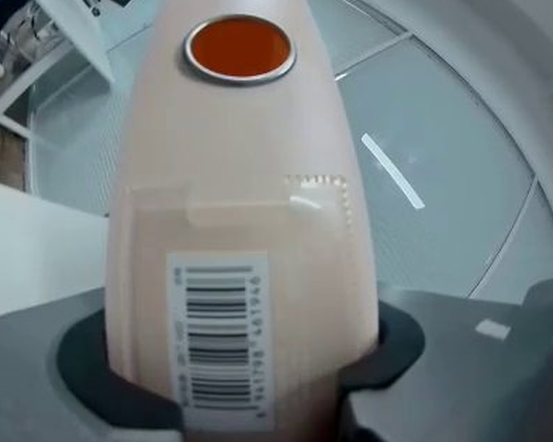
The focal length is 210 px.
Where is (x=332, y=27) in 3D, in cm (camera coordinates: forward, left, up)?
(88.1, -36.4, 105.5)

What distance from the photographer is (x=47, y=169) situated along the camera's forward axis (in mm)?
737

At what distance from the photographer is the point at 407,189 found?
77.3 centimetres

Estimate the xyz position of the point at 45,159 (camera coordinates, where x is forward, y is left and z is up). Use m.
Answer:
(0.740, 1.278, 0.268)

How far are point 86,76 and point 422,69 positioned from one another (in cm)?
202.0

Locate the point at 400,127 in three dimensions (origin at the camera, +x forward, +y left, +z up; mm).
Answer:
(804, -545, 373)

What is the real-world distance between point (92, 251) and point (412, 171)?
1024 mm

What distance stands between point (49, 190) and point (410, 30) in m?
2.252

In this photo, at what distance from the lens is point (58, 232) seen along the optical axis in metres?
0.229

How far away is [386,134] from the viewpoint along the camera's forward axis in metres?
0.797

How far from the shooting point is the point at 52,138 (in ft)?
2.469

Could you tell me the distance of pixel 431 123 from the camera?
0.817 metres

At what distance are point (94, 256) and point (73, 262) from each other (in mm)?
52

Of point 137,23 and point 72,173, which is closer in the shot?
point 72,173

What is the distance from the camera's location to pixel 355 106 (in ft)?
2.647

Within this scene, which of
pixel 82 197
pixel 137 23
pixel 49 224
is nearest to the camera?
pixel 49 224

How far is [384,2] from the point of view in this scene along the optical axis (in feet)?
2.992

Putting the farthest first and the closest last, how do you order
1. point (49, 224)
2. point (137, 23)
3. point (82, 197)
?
point (137, 23)
point (82, 197)
point (49, 224)

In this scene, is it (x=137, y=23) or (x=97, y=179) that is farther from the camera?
(x=137, y=23)

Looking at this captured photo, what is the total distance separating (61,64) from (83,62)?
320 mm

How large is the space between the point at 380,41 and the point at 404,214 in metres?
0.967

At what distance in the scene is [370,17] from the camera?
0.924 meters
